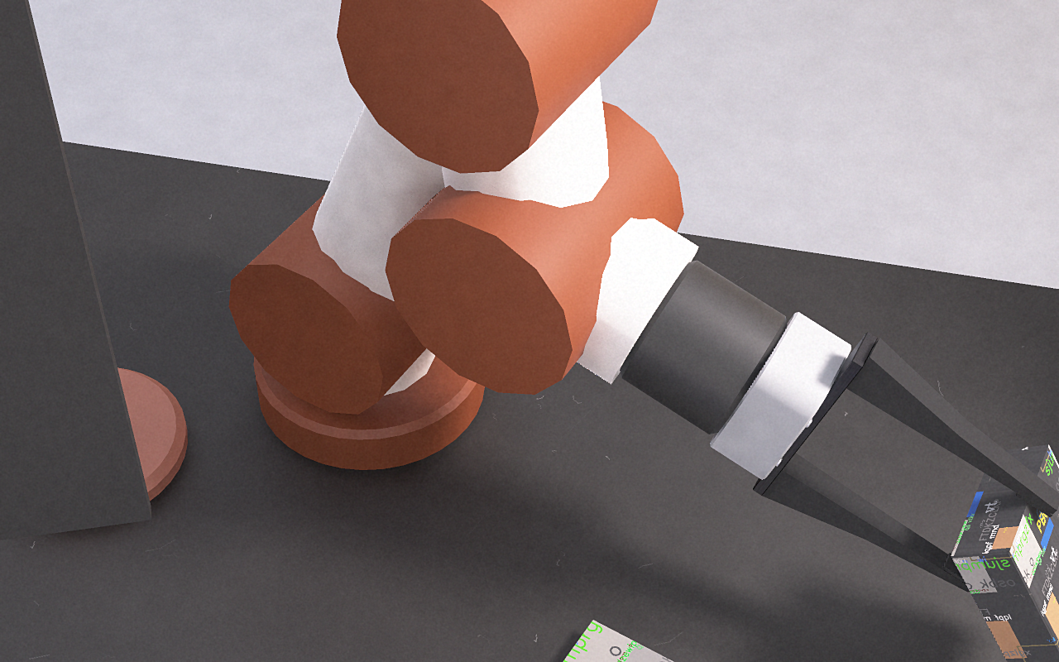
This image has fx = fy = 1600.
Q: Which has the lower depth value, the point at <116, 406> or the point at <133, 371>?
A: the point at <116, 406>
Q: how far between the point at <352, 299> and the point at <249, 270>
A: approximately 2.6 inches
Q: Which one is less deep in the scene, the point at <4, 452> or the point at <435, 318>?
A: the point at <4, 452>
